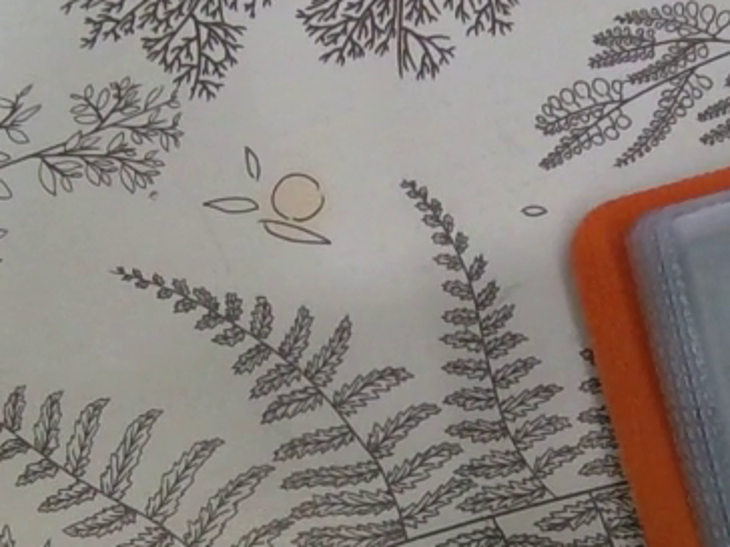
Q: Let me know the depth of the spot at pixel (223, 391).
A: I'd say 11 centimetres.
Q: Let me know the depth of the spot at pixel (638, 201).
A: I'd say 11 centimetres.
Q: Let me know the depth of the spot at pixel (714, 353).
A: I'd say 10 centimetres.
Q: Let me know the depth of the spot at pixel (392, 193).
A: I'd say 11 centimetres.
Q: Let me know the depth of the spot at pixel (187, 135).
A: I'd say 12 centimetres.
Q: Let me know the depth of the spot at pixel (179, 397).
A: I'd say 11 centimetres.
